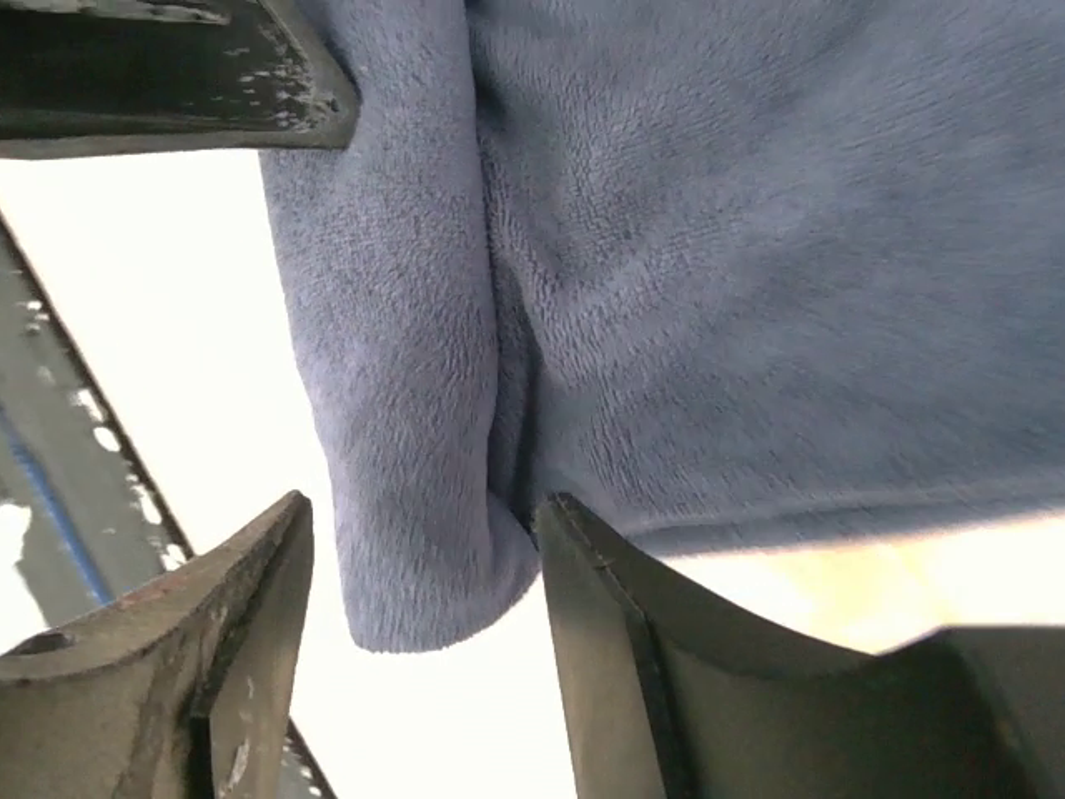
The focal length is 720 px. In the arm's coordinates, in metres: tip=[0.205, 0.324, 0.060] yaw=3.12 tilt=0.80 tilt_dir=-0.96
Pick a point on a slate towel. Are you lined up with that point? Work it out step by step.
Slate towel: at (716, 248)
Going straight down, the gripper lands at: (461, 485)
Error right in the image ≈ 0.045 m
Error up in the image ≈ 0.052 m
Image right, in the arm's axes = (cos(yaw), sin(yaw)) = (cos(3.12), sin(3.12)) = (-1.000, 0.022)
Image up, in the arm's axes = (-sin(yaw), cos(yaw)) = (-0.022, -1.000)
Move = error right × image right + error up × image up = 0.045 × (-1.000, 0.022) + 0.052 × (-0.022, -1.000) = (-0.046, -0.051) m
Goal = tip + move = (0.205, 0.324) + (-0.046, -0.051) = (0.159, 0.273) m
Length of the move = √((-0.046)² + (-0.051)²) = 0.069 m
Lined up (within 0.02 m)? 0.069 ≥ 0.02, so no
